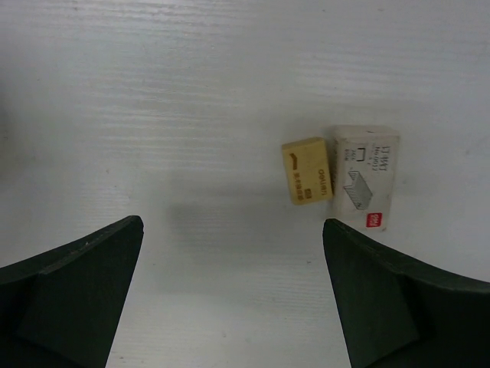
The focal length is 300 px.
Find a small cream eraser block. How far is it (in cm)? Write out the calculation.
Position in the image: (305, 159)
Opposite edges: (302, 140), (312, 202)
Apparent span = √((312 − 302)² + (202 − 140)²) = 63 px
Actual span ≈ 3.3 cm
Distance = focal length × actual span / apparent span = 300 × 3.3 / 63 = 15.7 cm
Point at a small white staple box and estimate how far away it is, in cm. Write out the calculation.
Position in the image: (366, 149)
Opposite edges: (365, 228), (366, 125)
Apparent span = √((366 − 365)² + (228 − 125)²) = 103 px
Actual span ≈ 5.5 cm
Distance = focal length × actual span / apparent span = 300 × 5.5 / 103 = 16.0 cm
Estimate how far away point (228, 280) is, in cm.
19.4
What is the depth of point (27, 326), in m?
0.071
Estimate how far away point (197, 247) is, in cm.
18.5
